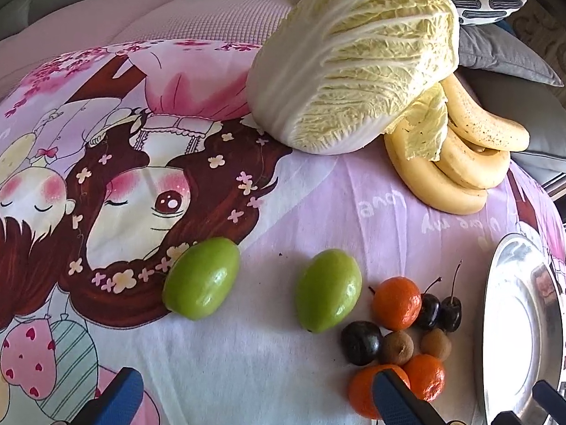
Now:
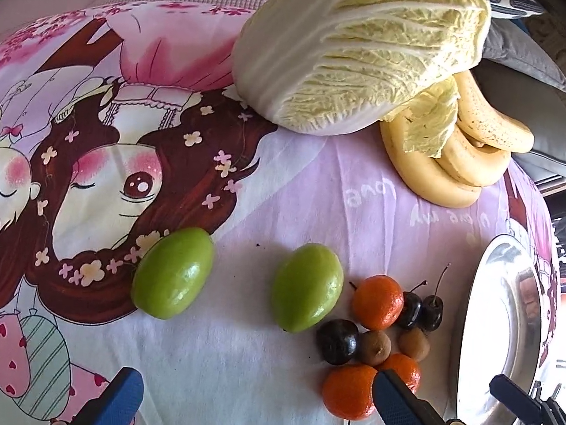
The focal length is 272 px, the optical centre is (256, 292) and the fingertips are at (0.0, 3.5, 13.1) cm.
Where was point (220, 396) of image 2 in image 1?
[247, 400]
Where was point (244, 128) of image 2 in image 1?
[262, 151]
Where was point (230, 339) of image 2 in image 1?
[257, 343]
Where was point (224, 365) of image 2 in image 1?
[251, 367]
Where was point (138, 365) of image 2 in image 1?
[166, 367]
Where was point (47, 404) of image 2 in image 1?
[71, 406]
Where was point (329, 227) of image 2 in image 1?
[345, 236]
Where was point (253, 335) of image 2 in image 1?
[278, 338]
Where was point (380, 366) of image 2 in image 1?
[405, 365]
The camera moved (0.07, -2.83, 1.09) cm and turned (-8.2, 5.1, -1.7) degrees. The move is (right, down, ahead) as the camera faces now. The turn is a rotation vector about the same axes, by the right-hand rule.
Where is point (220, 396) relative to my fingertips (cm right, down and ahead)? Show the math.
In image 1: (247, 400)
Lens distortion: small
Corrected for the turn = (247, 400) rotated by (8.2, -5.1, 1.7) degrees = (221, 357)
Disparity in y = 357 − 396 = -39 px
Pixels from centre = 357 − 292 = 65 px
Depth = (focal length × move down − pixels from centre × move ahead) ÷ disparity = (272 × (-2.83) − 65 × 1.09) ÷ (-39) = (-769.76 − 70.85) ÷ (-39) = -840.61 ÷ (-39) = 21.6 cm
Right of the camera ≈ -3.0 cm
Down from the camera ≈ 8.8 cm
From the fingertips = (right, down, depth) − fingertips = (-3.0, 8.8, 21.6) − (0.0, 3.5, 13.1) = (-3.0, 5.3, 8.5) cm
Between the fingers? no
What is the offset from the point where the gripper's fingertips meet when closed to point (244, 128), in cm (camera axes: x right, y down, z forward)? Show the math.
In image 1: (262, 151)
Lens distortion: too large to triangulate
Depth by eye ≈ 23.1 cm
Right of the camera ≈ -1.1 cm
Down from the camera ≈ -16.1 cm
From the fingertips = (right, down, depth) − fingertips = (-1.1, -16.1, 23.1) − (0.0, 3.5, 13.1) = (-1.1, -19.6, 10.0) cm
Between the fingers? no
